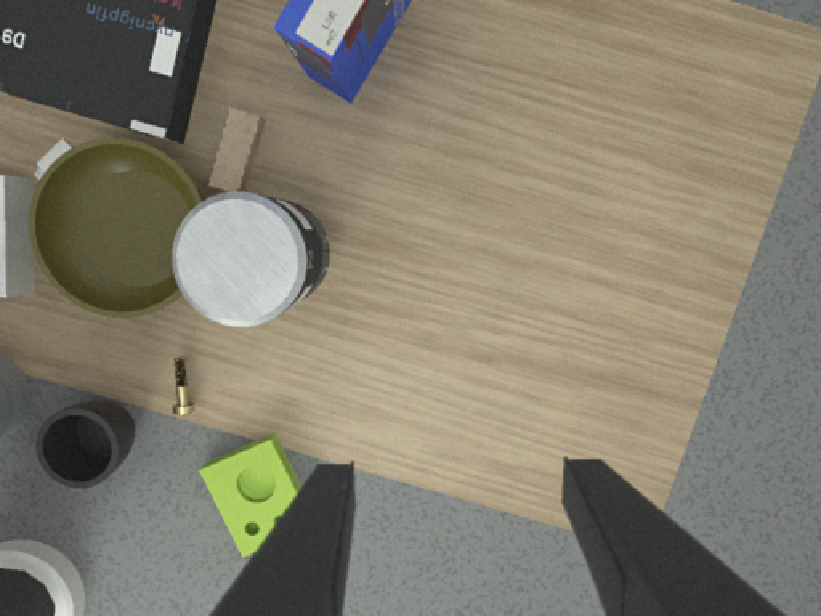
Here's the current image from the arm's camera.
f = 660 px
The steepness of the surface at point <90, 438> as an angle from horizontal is 1 deg.
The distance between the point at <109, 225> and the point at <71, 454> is 165 millimetres.
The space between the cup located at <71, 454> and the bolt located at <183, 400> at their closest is 30 millimetres.
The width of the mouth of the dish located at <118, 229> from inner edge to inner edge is 110 millimetres.
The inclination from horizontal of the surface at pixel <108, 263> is 0 deg.
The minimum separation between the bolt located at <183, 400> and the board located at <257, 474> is 39 millimetres.
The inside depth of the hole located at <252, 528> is 11 millimetres.
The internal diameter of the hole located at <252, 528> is 11 millimetres.
